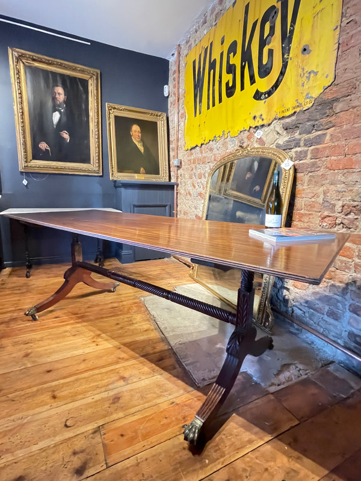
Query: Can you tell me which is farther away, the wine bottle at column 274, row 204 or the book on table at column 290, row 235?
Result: It would be the wine bottle.
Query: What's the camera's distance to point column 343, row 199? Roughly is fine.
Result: Around 158 centimeters.
